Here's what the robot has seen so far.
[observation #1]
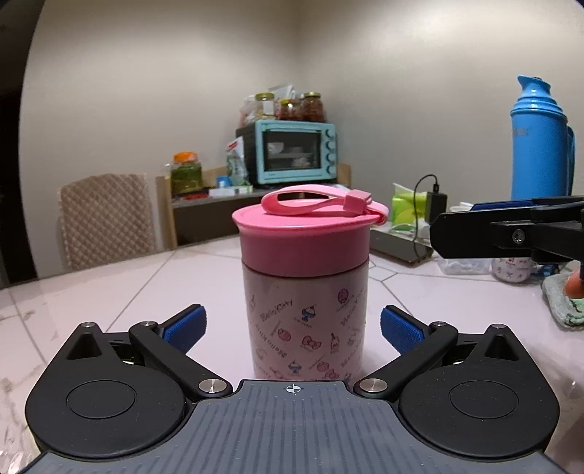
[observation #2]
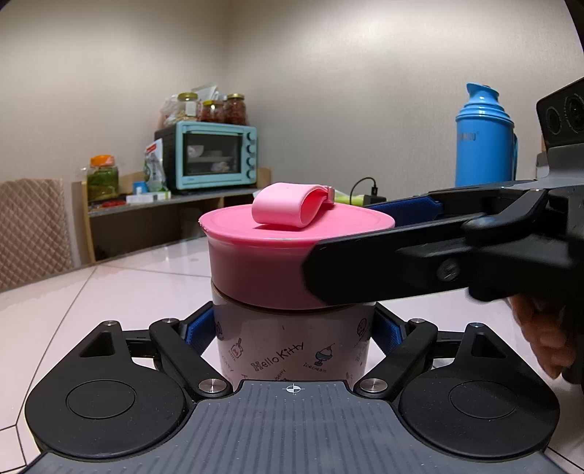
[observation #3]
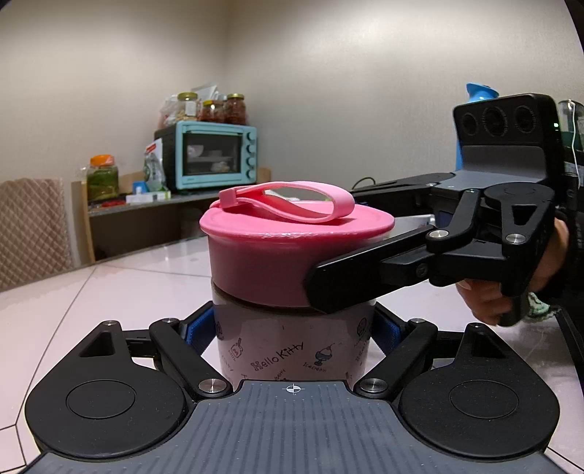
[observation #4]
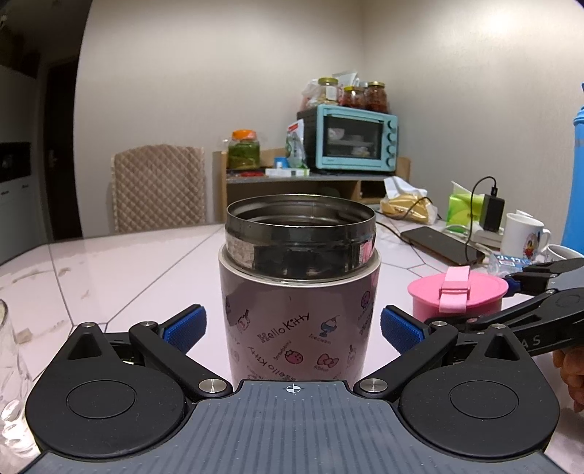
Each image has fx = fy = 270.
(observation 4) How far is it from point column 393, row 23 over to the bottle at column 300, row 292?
Roughly 1628 millimeters in a straight line.

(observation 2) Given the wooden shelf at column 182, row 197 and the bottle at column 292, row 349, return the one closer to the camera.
The bottle is closest.

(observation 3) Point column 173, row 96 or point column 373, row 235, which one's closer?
Point column 373, row 235 is closer.

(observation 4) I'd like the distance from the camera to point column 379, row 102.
It's about 1172 millimeters away.

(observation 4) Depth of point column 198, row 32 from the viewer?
It's about 1010 millimeters away.

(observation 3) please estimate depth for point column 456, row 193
The camera is 132 millimeters from point column 456, row 193.

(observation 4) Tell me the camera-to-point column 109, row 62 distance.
Approximately 896 millimeters.

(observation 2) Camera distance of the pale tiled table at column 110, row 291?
About 331 millimeters from the camera.

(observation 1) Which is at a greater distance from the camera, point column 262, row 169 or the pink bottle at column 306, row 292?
Point column 262, row 169 is further away.

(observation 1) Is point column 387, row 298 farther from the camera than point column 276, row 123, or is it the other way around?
It would be point column 276, row 123.

